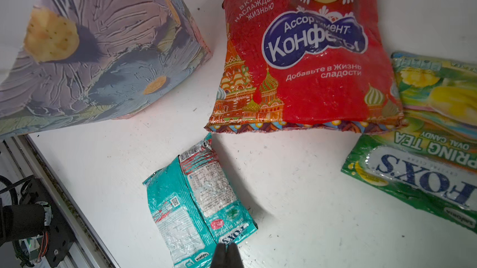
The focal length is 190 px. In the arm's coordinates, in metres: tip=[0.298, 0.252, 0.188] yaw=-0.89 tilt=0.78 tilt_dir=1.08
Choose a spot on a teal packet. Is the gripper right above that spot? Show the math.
Teal packet: pixel (200, 215)
Spot straight below the gripper: (272, 217)
Offset right in the image ≈ -0.087 m
Offset up in the image ≈ 0.002 m
Image right, in the arm's axes = (cos(yaw), sin(yaw)) = (cos(-0.89), sin(-0.89)) = (0.629, -0.777)
Image up, in the arm's axes = (-sin(yaw), cos(yaw)) = (0.777, 0.629)
Move = offset right * image right + offset up * image up = -0.087 * (0.629, -0.777) + 0.002 * (0.777, 0.629) = (-0.053, 0.069) m
New position = tip + move = (0.298, 0.252) + (-0.053, 0.069) = (0.245, 0.321) m
Distance to move = sqrt((-0.053)^2 + 0.069^2) = 0.087 m
Lined up (within 0.02 m)? 0.087 >= 0.02, so no
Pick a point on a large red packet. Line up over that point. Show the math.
Large red packet: pixel (308, 69)
Spot straight below the gripper: (272, 217)
Offset right in the image ≈ 0.055 m
Offset up in the image ≈ 0.157 m
Image right, in the arm's axes = (cos(yaw), sin(yaw)) = (cos(-0.89), sin(-0.89)) = (0.629, -0.777)
Image up, in the arm's axes = (-sin(yaw), cos(yaw)) = (0.777, 0.629)
Move = offset right * image right + offset up * image up = 0.055 * (0.629, -0.777) + 0.157 * (0.777, 0.629) = (0.157, 0.056) m
New position = tip + move = (0.298, 0.252) + (0.157, 0.056) = (0.455, 0.308) m
Distance to move = sqrt(0.157^2 + 0.056^2) = 0.167 m
Already lined up (within 0.02 m)? 0.167 >= 0.02, so no
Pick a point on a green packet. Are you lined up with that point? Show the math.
Green packet: pixel (430, 162)
Spot straight below the gripper: (272, 217)
Offset right in the image ≈ 0.159 m
Offset up in the image ≈ 0.057 m
Image right, in the arm's axes = (cos(yaw), sin(yaw)) = (cos(-0.89), sin(-0.89)) = (0.629, -0.777)
Image up, in the arm's axes = (-sin(yaw), cos(yaw)) = (0.777, 0.629)
Move = offset right * image right + offset up * image up = 0.159 * (0.629, -0.777) + 0.057 * (0.777, 0.629) = (0.144, -0.088) m
New position = tip + move = (0.298, 0.252) + (0.144, -0.088) = (0.442, 0.164) m
Distance to move = sqrt(0.144^2 + (-0.088)^2) = 0.169 m
Lined up (within 0.02 m)? 0.169 >= 0.02, so no
